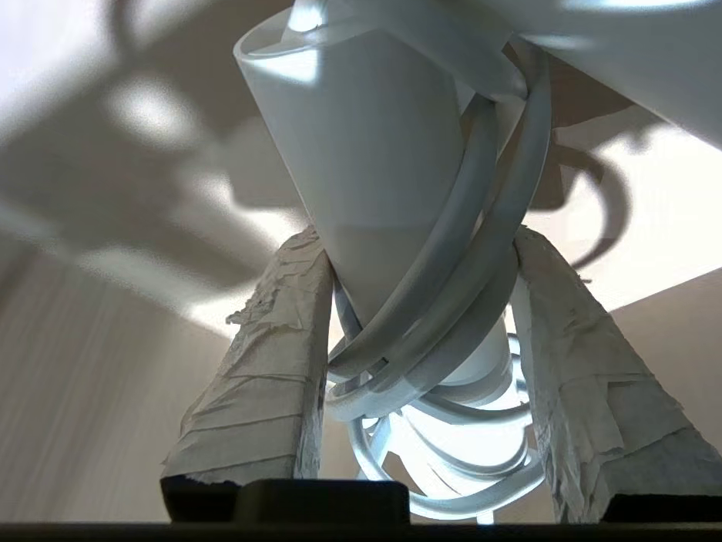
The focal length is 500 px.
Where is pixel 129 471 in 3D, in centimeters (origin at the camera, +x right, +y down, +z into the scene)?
(-8.8, 7.6, 19.2)

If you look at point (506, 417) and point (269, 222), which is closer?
point (506, 417)

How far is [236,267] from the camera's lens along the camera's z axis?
21.0 cm

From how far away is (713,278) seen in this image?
19.8cm

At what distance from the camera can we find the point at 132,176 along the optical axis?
17.2 cm

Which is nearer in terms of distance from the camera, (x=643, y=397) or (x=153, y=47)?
(x=643, y=397)

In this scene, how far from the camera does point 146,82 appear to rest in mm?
143

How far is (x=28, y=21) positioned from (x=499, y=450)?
17.4 cm

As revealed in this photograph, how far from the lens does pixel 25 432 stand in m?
0.172

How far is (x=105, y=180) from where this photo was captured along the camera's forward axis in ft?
0.567

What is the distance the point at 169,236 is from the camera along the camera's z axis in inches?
7.67

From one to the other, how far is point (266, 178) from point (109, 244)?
0.074 metres

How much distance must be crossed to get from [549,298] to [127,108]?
13.0 centimetres

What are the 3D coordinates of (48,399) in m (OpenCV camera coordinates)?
(-0.112, 0.046, 0.181)

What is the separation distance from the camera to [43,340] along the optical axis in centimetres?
18.7

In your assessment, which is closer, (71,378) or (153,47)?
(153,47)

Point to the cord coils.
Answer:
(455,301)

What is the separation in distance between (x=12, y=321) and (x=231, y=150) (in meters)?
0.102
